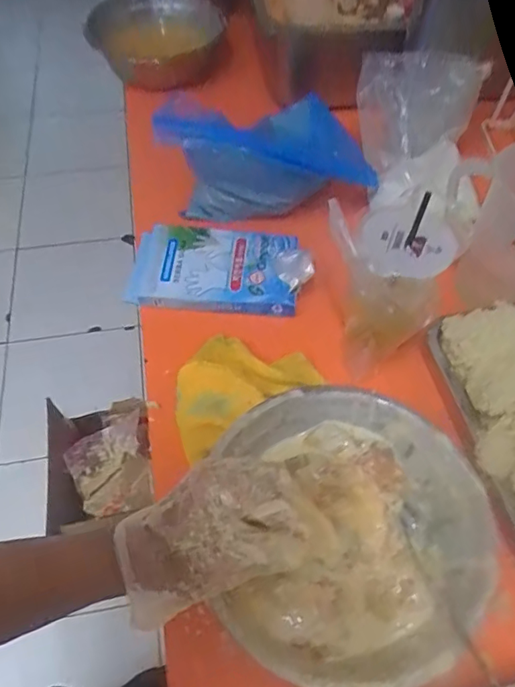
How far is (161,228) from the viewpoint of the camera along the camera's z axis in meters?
0.683

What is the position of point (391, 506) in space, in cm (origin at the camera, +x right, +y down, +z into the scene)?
(11.6, 14.2, 45.4)

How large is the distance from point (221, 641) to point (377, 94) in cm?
65.8

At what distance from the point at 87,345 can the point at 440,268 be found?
1.467 metres

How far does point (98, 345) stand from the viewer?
1.744m

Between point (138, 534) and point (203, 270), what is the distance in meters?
0.357

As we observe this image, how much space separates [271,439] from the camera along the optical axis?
1.633 ft

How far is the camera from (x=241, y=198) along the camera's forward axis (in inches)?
26.68

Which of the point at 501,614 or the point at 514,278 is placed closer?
the point at 501,614

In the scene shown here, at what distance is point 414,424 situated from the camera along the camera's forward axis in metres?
0.483

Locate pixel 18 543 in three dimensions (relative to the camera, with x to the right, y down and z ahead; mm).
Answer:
(-167, 140, 365)

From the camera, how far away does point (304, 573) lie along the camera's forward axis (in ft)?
1.354

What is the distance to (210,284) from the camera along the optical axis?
0.631m

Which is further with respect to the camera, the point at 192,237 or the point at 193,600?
the point at 192,237

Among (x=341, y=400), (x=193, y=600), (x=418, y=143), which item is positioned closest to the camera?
(x=193, y=600)

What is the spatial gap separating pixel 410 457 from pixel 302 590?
16.1 cm

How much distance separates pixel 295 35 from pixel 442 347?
0.490 metres

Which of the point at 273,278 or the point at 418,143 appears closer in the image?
the point at 273,278

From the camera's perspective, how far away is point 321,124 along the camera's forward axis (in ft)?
2.367

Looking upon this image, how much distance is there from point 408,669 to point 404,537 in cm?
10.4

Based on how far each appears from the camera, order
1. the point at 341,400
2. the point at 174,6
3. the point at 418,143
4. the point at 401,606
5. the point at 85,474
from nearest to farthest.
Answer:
the point at 401,606
the point at 341,400
the point at 418,143
the point at 174,6
the point at 85,474

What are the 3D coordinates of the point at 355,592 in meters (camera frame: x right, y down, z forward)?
(0.081, 0.205, 0.431)

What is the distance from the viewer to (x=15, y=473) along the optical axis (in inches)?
57.99
